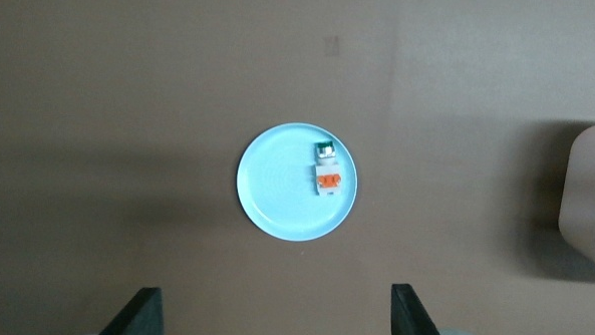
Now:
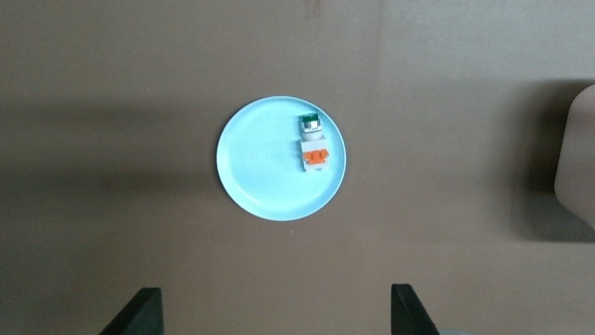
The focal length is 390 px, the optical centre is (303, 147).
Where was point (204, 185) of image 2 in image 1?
[223, 202]
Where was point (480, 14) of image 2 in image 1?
[484, 58]
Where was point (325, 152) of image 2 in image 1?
[338, 177]
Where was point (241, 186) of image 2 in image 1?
[258, 205]
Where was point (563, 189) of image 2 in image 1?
[566, 224]
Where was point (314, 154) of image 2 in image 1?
[327, 178]
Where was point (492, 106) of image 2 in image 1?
[496, 143]
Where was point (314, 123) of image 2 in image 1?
[329, 149]
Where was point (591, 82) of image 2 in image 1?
[591, 124]
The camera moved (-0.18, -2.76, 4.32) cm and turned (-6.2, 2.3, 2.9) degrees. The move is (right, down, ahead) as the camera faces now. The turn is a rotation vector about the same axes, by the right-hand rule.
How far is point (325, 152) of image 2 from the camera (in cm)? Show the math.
Same point in image 1: (338, 177)
Lens distortion: small
With the camera's turn undone = (338, 177) rotated by (6.2, -2.3, -2.9) degrees = (323, 133)
Parallax in y = 133 - 152 = -19 px
Pixels from centre = 133 - 147 = -14 px
Depth = (focal length · move down - pixels from centre · move ahead) / parallax = (390 · (-2.76) - (-14) · 4.32) / (-19) = (-1076.4 - (-60.48)) / (-19) = -1015.92 / (-19) = 53.5 cm
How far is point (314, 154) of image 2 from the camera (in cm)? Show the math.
Same point in image 1: (327, 178)
Lens distortion: small
With the camera's turn undone = (327, 178) rotated by (6.2, -2.3, -2.9) degrees = (312, 135)
Parallax in y = 135 - 154 = -19 px
Pixels from centre = 135 - 147 = -12 px
Depth = (focal length · move down - pixels from centre · move ahead) / parallax = (390 · (-2.76) - (-12) · 4.32) / (-19) = (-1076.4 - (-51.84)) / (-19) = -1024.56 / (-19) = 53.9 cm
